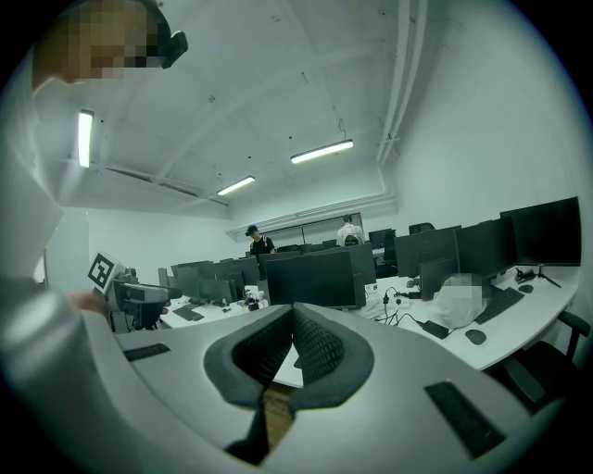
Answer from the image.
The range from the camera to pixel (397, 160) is 2.4 m.
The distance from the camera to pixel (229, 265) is 1.4 m.
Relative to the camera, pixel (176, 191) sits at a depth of 2.9 m.
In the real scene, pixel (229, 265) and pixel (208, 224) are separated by 3.1 m, point to point.
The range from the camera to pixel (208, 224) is 3.8 m.
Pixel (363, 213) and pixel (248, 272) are 3.1 m apart.
